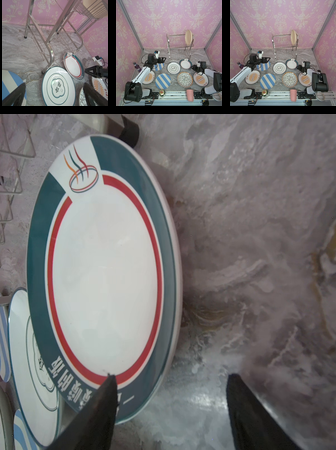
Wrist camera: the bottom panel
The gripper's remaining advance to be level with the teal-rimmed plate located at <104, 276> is 8.1 cm.
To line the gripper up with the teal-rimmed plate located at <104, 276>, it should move 5.4 cm left and 1.7 cm up.
